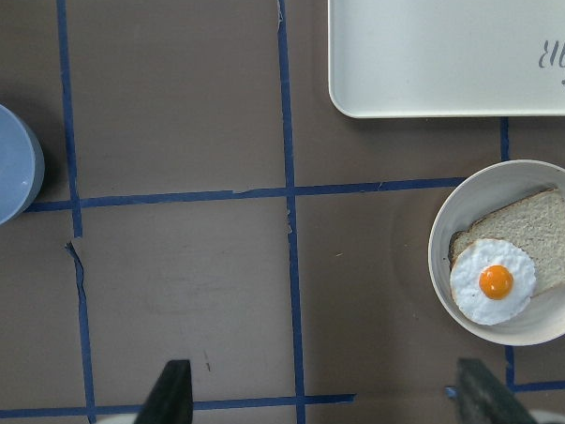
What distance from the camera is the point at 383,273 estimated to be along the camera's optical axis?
49.0cm

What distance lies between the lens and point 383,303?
1.611ft

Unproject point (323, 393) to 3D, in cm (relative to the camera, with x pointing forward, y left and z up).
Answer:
(49.6, -4.7, -20.8)

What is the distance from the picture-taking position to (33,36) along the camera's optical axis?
483 mm

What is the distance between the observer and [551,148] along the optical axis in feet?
1.583

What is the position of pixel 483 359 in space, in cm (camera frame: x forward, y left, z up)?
(49.3, -23.0, -16.9)

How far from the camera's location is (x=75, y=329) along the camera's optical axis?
1.629ft

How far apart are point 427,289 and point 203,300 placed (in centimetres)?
25.4

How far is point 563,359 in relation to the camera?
1.614 ft

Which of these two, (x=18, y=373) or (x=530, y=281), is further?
(x=18, y=373)

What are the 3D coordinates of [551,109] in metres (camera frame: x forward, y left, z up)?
(0.478, -0.298, 0.114)

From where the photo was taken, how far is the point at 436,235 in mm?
464

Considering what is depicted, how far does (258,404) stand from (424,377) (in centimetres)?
19.3

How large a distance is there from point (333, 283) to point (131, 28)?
1.185ft

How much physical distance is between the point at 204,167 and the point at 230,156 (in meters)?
0.031

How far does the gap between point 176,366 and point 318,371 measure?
1.267ft

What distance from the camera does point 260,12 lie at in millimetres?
479

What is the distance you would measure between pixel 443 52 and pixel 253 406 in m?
0.452

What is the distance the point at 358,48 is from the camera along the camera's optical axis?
0.478 m

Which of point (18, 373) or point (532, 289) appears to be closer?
point (532, 289)

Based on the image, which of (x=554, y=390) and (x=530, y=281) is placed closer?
(x=530, y=281)
